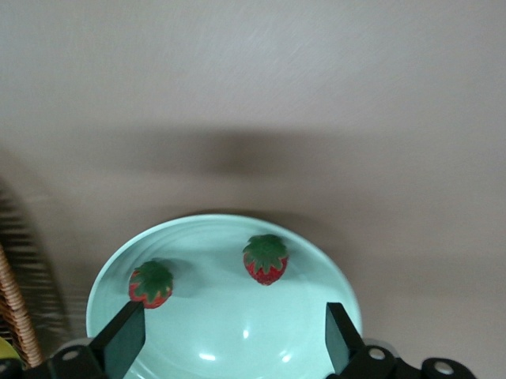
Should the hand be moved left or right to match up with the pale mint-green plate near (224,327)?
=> The pale mint-green plate near (224,327)? left.
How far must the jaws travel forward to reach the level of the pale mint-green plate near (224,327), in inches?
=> I'd say 3.0 in.
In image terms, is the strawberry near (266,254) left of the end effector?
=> no
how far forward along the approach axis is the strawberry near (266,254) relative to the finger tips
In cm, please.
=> 4.3 cm more.
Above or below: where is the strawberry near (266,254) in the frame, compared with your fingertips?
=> In the frame, the strawberry near (266,254) is above the fingertips.
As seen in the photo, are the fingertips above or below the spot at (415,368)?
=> The fingertips appear above the spot at (415,368) in the photo.
